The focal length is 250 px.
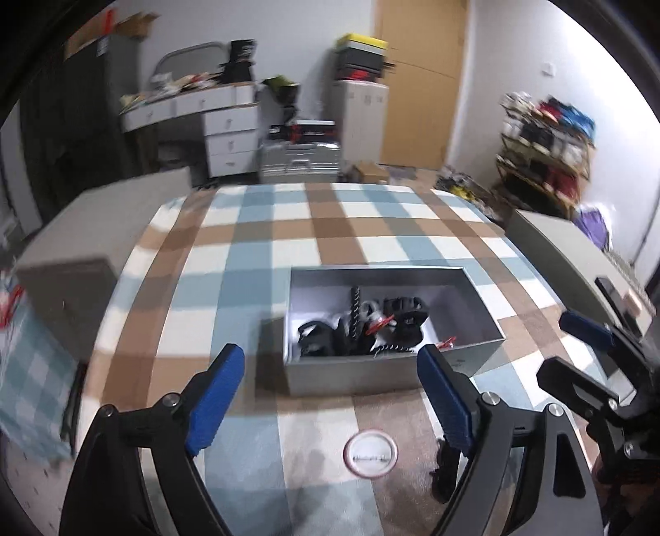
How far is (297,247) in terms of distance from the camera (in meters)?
0.356

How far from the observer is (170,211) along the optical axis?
1.322ft

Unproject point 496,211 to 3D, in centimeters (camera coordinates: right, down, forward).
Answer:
(115.4, -48.8, 144.2)

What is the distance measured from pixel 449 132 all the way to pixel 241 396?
263.8 centimetres

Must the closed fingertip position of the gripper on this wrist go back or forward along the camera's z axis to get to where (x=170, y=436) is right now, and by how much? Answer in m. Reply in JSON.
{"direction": "back", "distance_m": 0.079}

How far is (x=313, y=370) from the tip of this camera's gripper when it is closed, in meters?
0.043

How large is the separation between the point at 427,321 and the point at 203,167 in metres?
1.837

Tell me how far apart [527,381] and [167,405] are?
32.0cm

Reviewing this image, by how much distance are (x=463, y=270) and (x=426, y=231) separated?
0.198 meters

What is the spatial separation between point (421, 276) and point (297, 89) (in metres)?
1.783

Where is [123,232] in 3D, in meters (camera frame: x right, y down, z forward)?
(-0.320, -0.076, 0.291)

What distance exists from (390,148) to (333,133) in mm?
1002

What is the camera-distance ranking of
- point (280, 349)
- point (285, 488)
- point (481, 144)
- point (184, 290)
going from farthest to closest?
point (481, 144) > point (184, 290) > point (280, 349) > point (285, 488)

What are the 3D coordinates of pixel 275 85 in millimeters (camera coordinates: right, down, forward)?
(-370, -1327, 1309)

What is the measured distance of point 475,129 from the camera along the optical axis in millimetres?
1691

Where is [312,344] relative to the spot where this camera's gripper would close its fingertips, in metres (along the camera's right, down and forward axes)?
(-0.015, 0.017, 0.077)

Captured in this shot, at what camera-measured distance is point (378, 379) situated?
0.183m

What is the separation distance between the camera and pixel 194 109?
1111 millimetres

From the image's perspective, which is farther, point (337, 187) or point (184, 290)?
point (337, 187)

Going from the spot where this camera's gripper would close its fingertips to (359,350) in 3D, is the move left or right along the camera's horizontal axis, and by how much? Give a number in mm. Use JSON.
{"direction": "right", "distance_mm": 25}

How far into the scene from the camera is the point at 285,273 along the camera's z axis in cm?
31.4

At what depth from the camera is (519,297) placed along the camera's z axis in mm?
310

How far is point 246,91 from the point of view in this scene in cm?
116.3

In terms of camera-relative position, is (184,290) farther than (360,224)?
No

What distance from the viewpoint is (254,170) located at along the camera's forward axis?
5.024 ft

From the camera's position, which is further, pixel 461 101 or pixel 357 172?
pixel 461 101

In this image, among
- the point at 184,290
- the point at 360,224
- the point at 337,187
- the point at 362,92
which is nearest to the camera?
the point at 184,290
